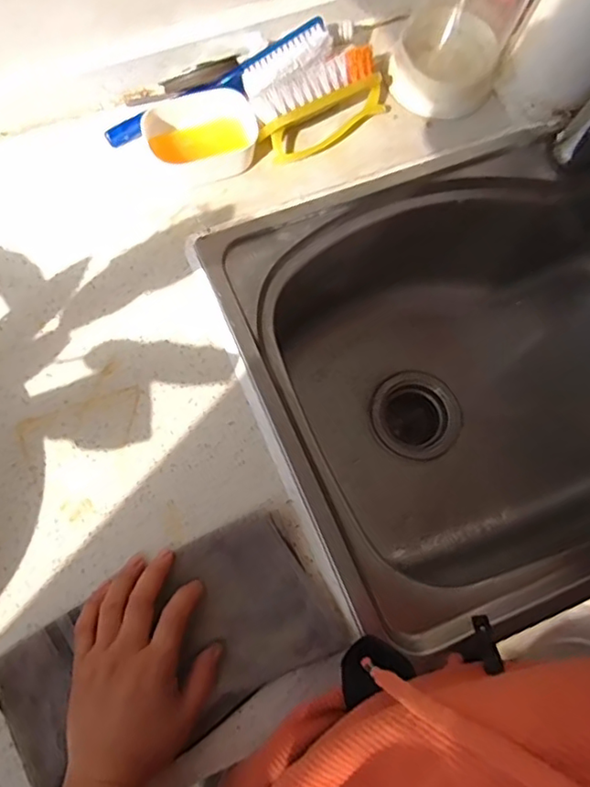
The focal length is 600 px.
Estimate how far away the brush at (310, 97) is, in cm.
58.4
